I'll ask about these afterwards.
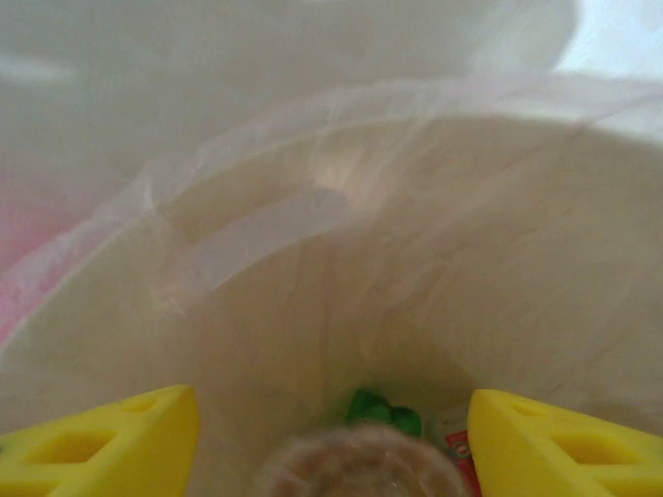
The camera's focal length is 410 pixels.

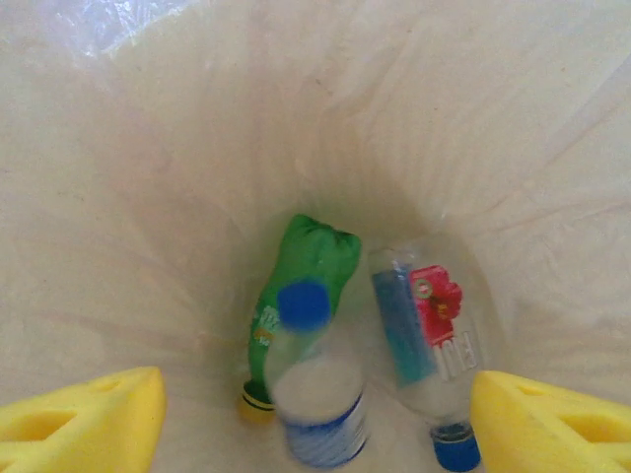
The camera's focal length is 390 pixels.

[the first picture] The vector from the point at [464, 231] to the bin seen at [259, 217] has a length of 9.4 centimeters.
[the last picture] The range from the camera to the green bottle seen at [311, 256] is 28.6 centimeters.
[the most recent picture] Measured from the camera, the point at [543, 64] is 13.2 centimeters away.
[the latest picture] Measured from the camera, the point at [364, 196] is 27.6 centimeters away.
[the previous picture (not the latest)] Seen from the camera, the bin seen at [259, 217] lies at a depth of 18.7 centimeters.
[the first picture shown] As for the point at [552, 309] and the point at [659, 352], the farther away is the point at [552, 309].
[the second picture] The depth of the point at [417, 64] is 16.6 centimeters.
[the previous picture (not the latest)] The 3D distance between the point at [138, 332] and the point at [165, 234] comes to 4.6 centimeters.
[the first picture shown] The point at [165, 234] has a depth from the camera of 16.9 centimeters.
